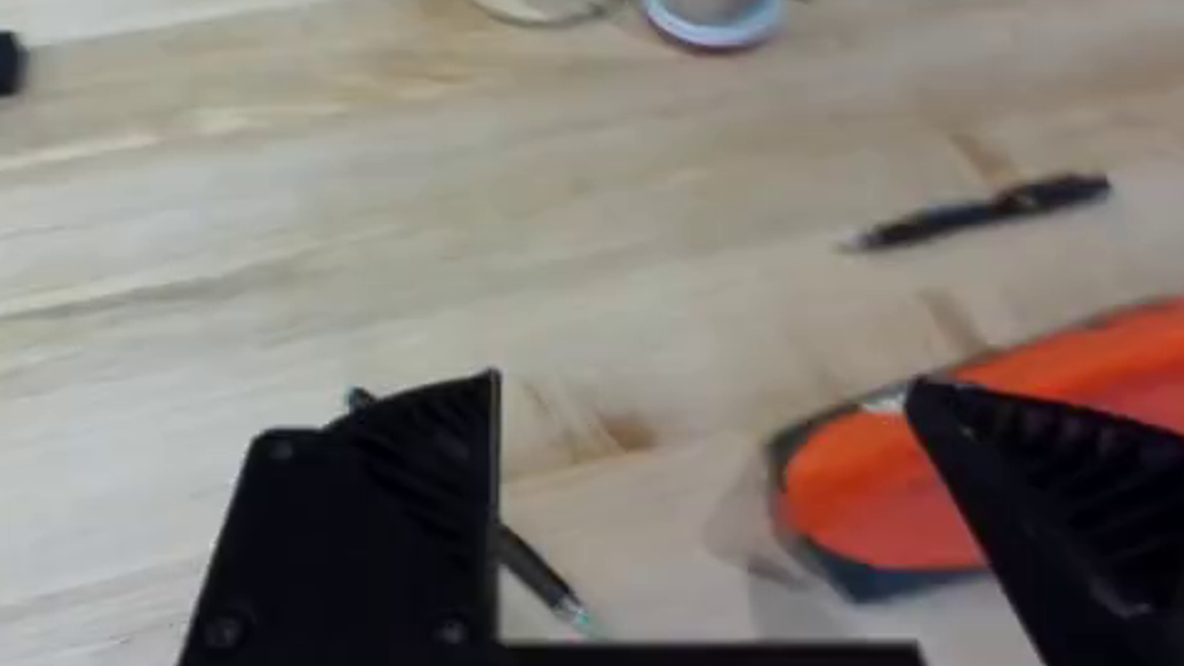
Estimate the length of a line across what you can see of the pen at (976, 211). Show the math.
Real size ~ 13.6 cm
Edges: (849, 240), (1107, 182)
Size in pixels = sqrt((1107 - 849)**2 + (240 - 182)**2) = 264 px
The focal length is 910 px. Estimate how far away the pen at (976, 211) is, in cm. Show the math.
Distance = focal length * real size / size in pixels = 910 * 13.6 / 264 = 46.9 cm
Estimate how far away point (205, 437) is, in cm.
39.3
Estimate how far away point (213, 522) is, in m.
0.374
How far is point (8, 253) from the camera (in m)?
0.442
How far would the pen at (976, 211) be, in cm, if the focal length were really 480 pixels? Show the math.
Distance = focal length * real size / size in pixels = 480 * 13.6 / 264 = 24.7 cm
